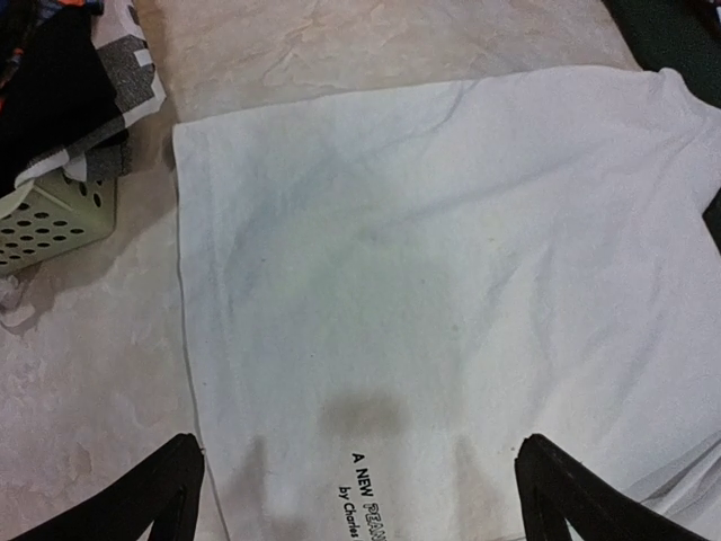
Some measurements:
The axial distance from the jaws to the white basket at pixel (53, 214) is 8.6 centimetres.
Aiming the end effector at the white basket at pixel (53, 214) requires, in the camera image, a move up.
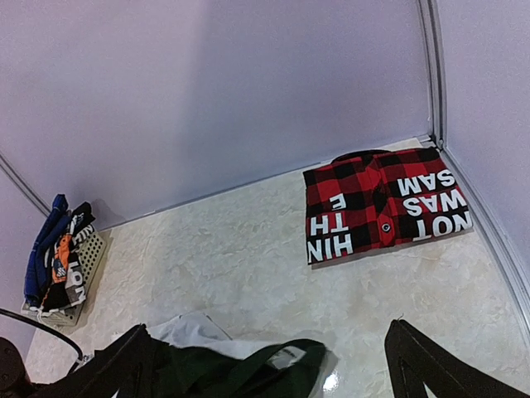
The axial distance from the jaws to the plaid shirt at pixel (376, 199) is 33.9 centimetres.
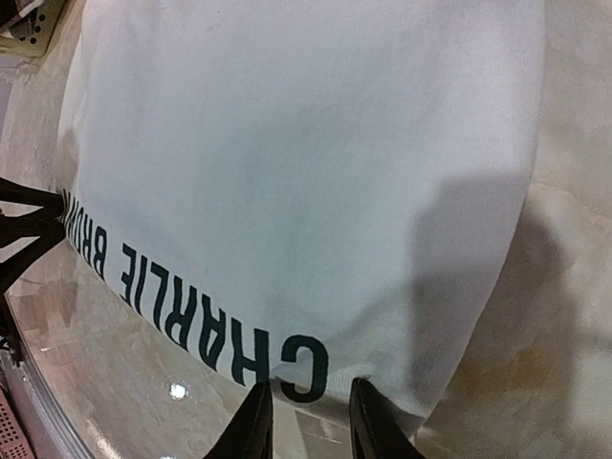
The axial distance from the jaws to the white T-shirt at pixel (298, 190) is 3.2 centimetres.
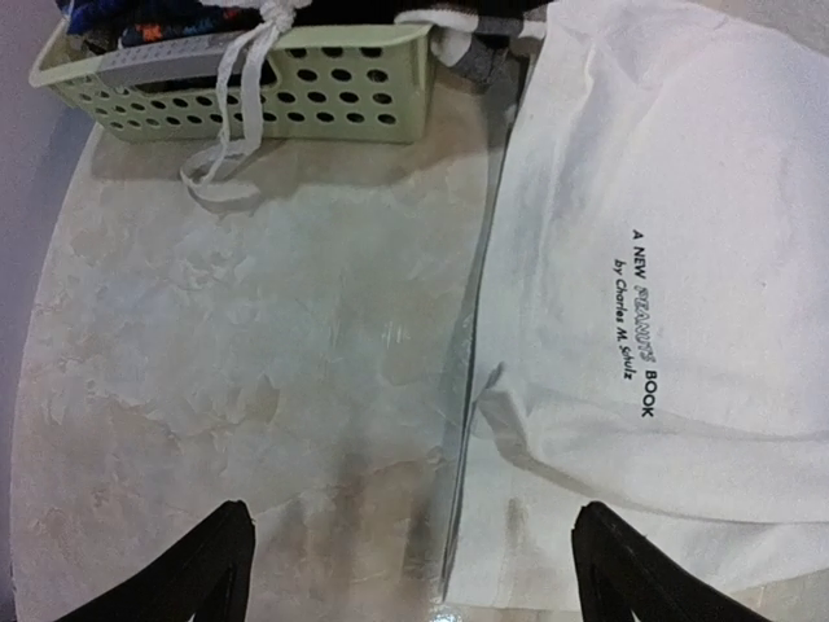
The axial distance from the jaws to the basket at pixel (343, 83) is 12.4 centimetres.
